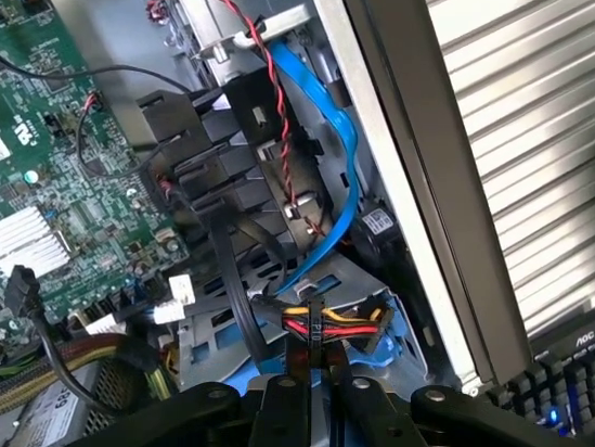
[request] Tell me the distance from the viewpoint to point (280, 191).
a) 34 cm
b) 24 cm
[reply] b
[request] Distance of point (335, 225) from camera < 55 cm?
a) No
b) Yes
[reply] b
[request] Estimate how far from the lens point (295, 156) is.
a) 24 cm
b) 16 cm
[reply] a
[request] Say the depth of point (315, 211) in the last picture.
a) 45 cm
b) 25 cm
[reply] b
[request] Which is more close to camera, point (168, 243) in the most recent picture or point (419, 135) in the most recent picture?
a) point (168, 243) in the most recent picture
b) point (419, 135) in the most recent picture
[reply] b
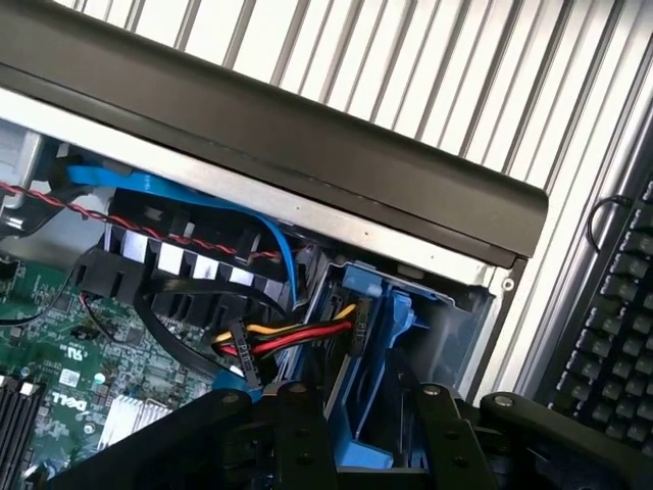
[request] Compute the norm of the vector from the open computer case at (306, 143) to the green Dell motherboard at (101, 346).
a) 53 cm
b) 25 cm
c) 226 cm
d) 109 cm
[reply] b
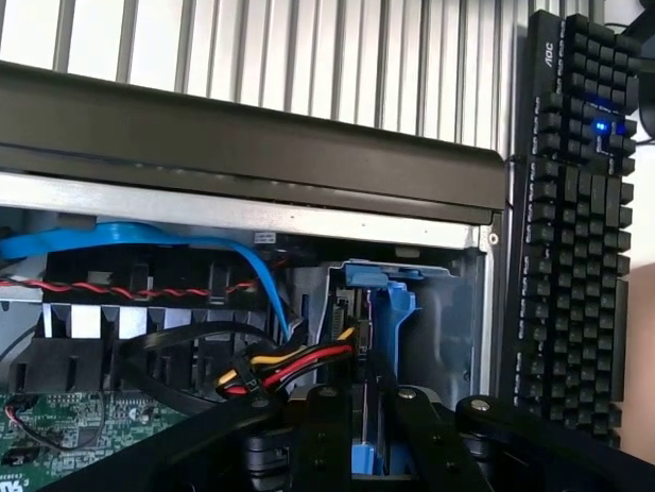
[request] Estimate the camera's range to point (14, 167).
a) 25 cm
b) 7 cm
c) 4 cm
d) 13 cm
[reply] d
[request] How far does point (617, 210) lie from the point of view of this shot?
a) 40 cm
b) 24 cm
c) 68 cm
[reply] a
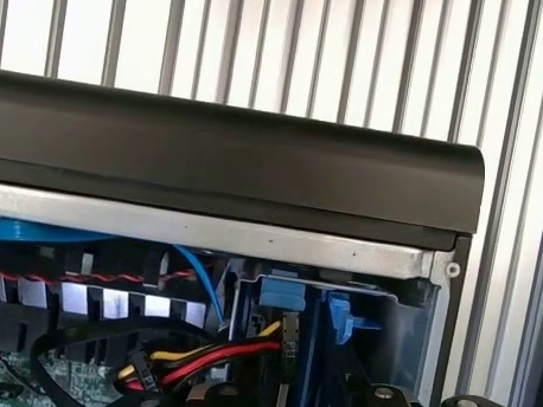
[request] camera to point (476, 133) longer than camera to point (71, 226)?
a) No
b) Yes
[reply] b
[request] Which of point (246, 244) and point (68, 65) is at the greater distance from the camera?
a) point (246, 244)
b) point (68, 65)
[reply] b
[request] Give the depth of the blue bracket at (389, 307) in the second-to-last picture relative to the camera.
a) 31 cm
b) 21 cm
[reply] b
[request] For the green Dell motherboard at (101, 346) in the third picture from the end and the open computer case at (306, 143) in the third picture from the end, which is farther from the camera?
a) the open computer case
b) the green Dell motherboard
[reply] b
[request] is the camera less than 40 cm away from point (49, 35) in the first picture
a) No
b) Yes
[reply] b
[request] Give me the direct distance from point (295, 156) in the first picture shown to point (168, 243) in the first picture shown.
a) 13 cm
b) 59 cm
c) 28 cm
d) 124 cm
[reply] a
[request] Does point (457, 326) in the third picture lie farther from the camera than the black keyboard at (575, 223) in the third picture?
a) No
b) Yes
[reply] a
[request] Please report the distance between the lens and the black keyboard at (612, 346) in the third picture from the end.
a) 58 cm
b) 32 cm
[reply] b
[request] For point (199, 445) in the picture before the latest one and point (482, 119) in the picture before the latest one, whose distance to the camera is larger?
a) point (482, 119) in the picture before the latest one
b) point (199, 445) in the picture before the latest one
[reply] a
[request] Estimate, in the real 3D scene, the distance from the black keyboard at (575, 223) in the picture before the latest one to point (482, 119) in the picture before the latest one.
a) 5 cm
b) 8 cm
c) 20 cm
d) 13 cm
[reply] d
